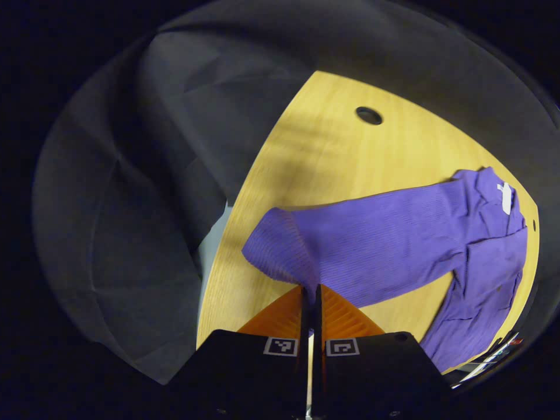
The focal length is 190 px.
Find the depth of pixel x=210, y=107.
46.3 centimeters
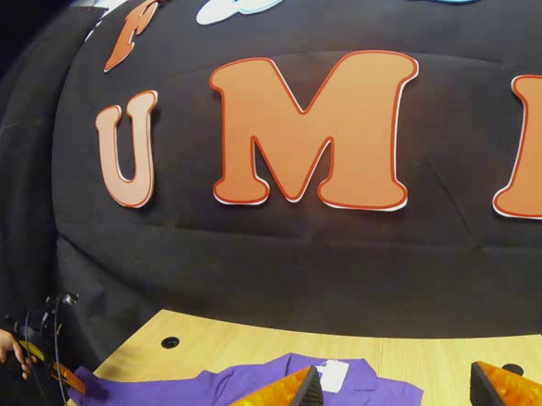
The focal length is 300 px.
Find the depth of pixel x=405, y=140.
41.1 centimeters
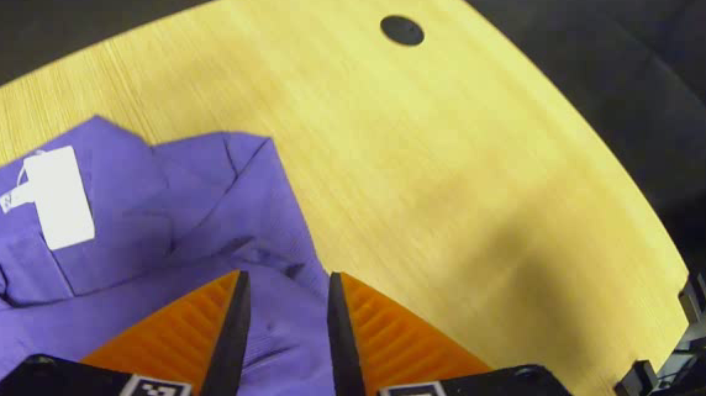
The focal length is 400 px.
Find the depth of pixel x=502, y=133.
41.1 centimeters
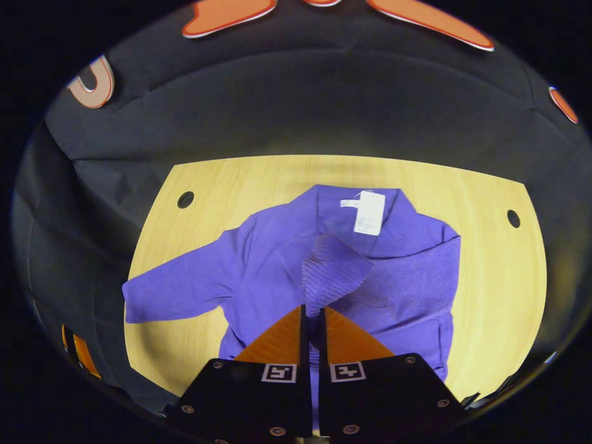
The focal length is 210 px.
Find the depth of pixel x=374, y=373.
5.3 centimeters
